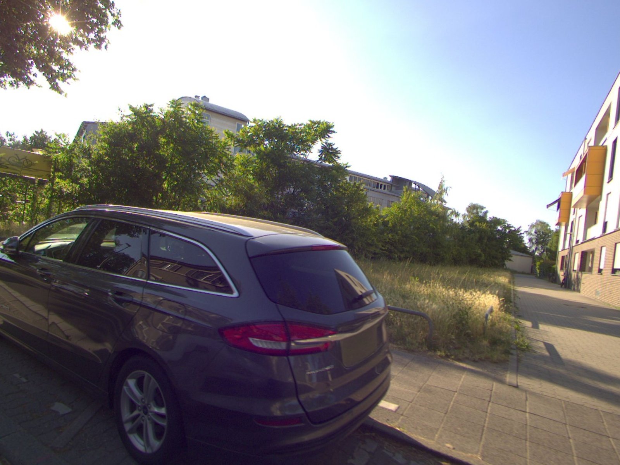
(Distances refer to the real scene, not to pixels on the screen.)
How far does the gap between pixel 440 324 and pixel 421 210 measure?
1469 inches

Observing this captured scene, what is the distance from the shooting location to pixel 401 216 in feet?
135

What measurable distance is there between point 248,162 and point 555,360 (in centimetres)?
2207

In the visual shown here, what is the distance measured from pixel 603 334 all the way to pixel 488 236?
174 feet

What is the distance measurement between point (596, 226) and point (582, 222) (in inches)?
279

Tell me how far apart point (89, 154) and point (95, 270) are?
16.8 metres

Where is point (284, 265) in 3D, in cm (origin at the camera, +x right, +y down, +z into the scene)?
(-15, 19, 223)

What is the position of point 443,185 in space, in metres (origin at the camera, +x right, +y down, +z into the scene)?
(15.52, -5.30, 46.15)

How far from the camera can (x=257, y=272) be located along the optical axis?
2.13 metres

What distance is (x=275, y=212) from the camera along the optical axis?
78.9 ft

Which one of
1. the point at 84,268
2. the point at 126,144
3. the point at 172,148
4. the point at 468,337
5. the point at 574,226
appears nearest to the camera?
the point at 84,268

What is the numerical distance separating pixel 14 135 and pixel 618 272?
72.2 meters

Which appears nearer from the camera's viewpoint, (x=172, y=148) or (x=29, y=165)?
(x=29, y=165)

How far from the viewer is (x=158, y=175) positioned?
61.2 ft

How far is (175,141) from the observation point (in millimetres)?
19364

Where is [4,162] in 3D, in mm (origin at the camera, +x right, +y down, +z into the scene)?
(-13406, -2985, 16084)

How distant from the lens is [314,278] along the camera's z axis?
7.33ft

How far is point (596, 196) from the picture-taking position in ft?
81.4

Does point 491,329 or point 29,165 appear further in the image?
point 29,165

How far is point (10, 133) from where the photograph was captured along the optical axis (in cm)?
5584

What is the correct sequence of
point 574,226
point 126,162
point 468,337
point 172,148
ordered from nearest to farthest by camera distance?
point 468,337 → point 126,162 → point 172,148 → point 574,226

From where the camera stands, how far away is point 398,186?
77.2m
